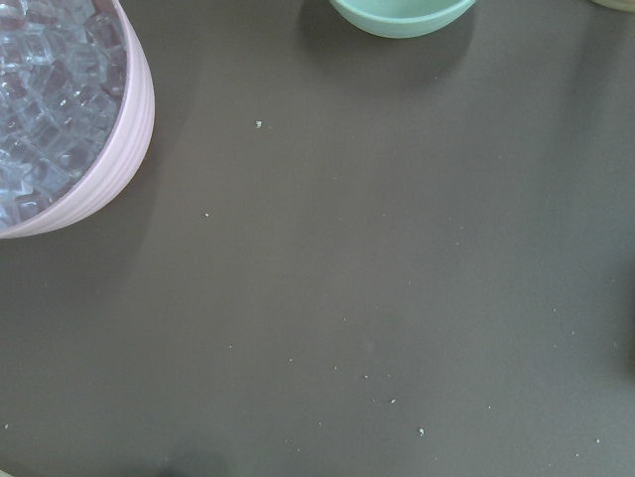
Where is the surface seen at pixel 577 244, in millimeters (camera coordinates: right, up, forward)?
(180, -6, 319)

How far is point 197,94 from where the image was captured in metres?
0.38

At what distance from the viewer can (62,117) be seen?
13.05 inches

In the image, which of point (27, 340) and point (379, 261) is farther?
point (27, 340)

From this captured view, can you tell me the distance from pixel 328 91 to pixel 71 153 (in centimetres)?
19.3

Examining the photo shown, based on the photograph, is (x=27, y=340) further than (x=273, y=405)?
Yes

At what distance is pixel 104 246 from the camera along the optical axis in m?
0.37

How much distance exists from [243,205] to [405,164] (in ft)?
0.42

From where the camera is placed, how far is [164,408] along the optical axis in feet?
1.12

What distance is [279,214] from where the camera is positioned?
35.2 cm

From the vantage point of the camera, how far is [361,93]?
14.02 inches

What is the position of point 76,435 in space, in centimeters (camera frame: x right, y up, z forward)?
(-18.4, -15.1, 34.8)

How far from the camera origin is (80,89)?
1.094 feet

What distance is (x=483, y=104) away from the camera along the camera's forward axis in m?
0.34

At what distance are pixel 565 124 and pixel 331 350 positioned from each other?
0.770 ft

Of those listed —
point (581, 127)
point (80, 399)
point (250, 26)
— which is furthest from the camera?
point (250, 26)

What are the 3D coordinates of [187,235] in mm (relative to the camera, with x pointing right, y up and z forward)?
(-103, 2, 359)

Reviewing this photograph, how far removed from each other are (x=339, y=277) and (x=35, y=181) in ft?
0.74

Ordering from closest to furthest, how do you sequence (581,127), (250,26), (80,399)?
(581,127), (80,399), (250,26)

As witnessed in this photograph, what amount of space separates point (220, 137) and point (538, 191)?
24.3cm

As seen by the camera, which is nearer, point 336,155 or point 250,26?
point 336,155

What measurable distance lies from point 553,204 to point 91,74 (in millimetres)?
345

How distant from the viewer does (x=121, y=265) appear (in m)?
0.36
